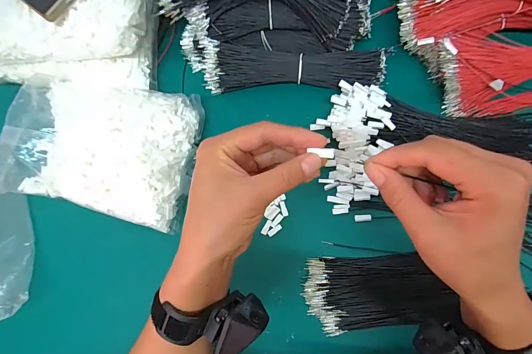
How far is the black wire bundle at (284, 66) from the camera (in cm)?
42.1
